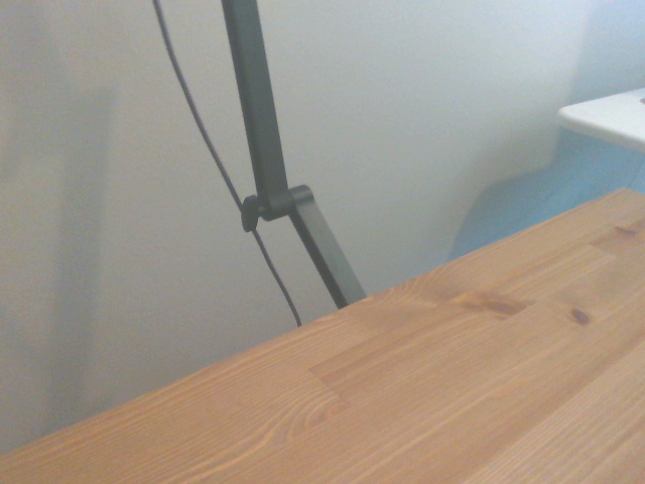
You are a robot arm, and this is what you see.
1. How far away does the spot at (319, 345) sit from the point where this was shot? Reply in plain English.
The spot at (319, 345) appears at a camera distance of 0.427 metres.
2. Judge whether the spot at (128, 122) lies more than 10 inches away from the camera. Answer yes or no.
yes
